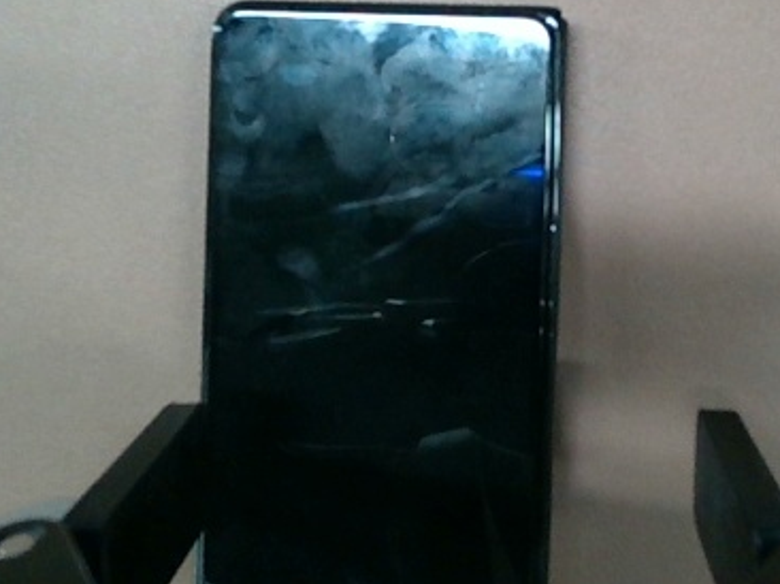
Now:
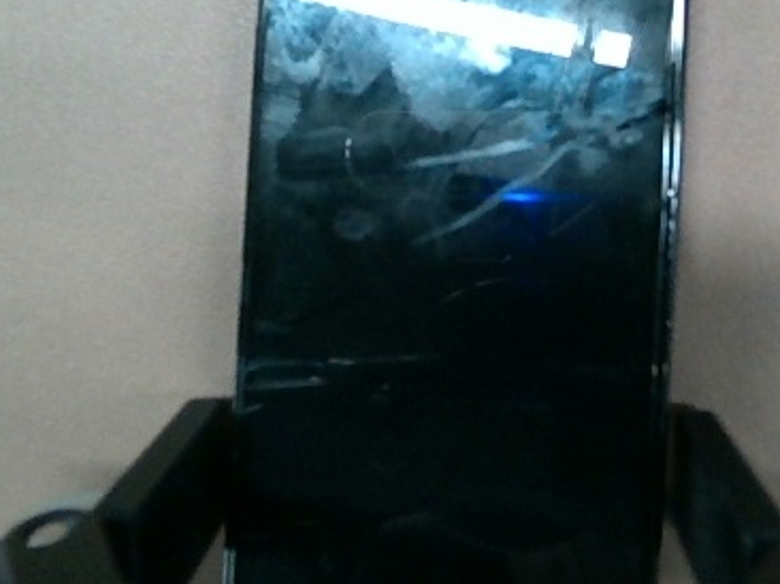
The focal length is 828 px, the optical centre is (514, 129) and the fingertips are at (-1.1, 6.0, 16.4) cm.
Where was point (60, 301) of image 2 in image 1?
[48, 278]
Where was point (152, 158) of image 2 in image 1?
[129, 154]
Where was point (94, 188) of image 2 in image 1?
[78, 180]
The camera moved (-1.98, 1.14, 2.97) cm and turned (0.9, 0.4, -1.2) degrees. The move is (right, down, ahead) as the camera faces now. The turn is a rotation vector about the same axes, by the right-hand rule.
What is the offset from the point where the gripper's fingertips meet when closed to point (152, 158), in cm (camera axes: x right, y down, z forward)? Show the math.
In image 1: (129, 154)
Lens distortion: small
Without the rotation = (129, 154) rotated by (-0.9, -0.4, 1.2) degrees = (121, 159)
Parallax in x = 121 - 152 = -31 px
Pixels from centre = 121 - 514 = -393 px
Depth = (focal length · move right - pixels from centre · move ahead) / parallax = (828 · (-1.98) - (-393) · 2.97) / (-31) = (-1639.44 - (-1167.21)) / (-31) = -472.23 / (-31) = 15.2 cm
Right of the camera = (x - centre x) · depth / focal length = (152 - 514) · 15.2 / 828 = -6.6 cm
Down from the camera = (y - centre y) · depth / focal length = (158 - 129) · 15.2 / 828 = 0.5 cm
From the fingertips = (right, down, depth) - fingertips = (-6.6, 0.5, 15.2) - (-1.1, 6.0, 16.4) = (-5.5, -5.5, -1.2) cm
If I closed now, would that point be between the fingertips? no
